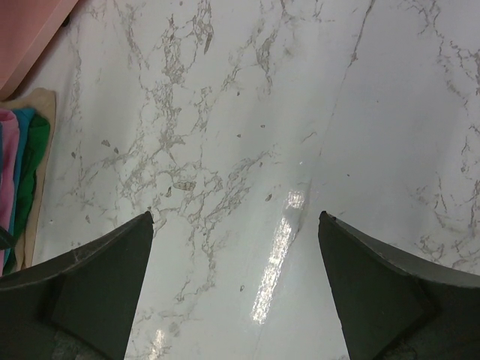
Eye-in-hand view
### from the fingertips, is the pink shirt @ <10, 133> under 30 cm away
No

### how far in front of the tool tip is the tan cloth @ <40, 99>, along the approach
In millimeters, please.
266

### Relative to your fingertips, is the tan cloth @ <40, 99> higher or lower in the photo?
Higher

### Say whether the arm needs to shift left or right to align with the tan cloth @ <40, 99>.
left

